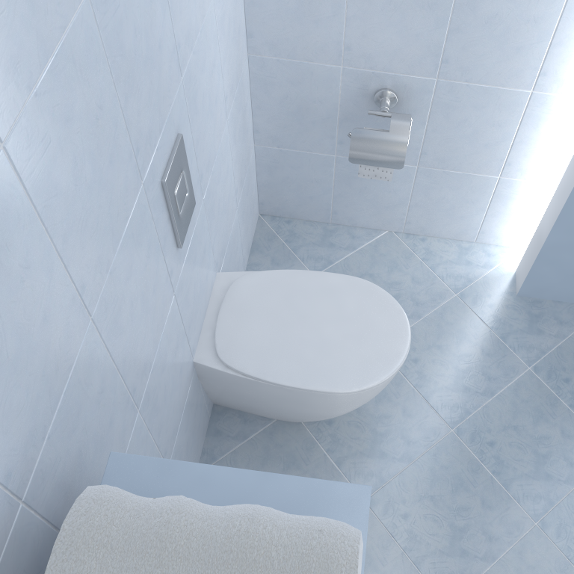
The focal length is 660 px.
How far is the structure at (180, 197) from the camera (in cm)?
126.7
